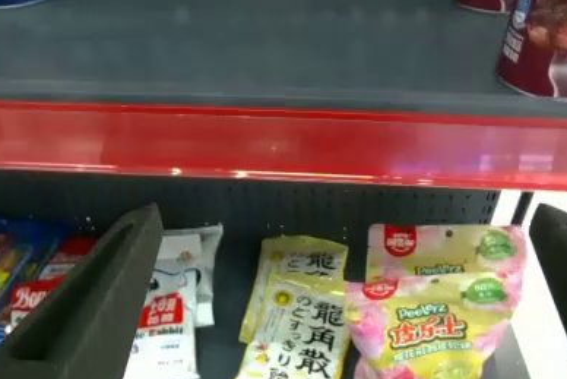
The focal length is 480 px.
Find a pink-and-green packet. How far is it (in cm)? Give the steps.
Position in the image: (439, 318)
Edges: (358, 349), (500, 340)
Size in the image = sqrt((500 - 358)^2 + (349 - 340)^2) = 142 px
Physical size ≈ 15.5 cm
Distance from the camera = focal length * physical size / size in the image = 480 * 15.5 / 142 = 52.4 cm
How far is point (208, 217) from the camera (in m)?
0.771
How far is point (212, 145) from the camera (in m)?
0.279
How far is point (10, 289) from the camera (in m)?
0.698
